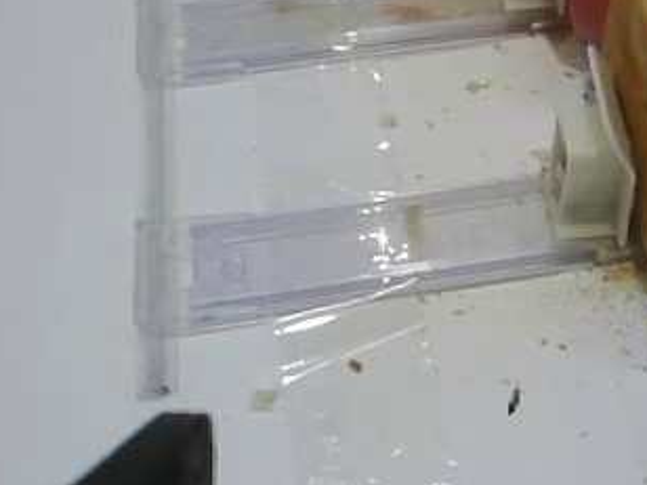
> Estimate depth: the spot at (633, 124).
It's about 28.3 cm away.
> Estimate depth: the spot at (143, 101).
It's about 37.5 cm away.
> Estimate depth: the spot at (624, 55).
It's about 28.4 cm away.
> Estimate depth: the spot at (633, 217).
It's about 29.9 cm away.
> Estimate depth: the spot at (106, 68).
It's about 38.6 cm away.
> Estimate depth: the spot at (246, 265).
It's about 33.1 cm away.
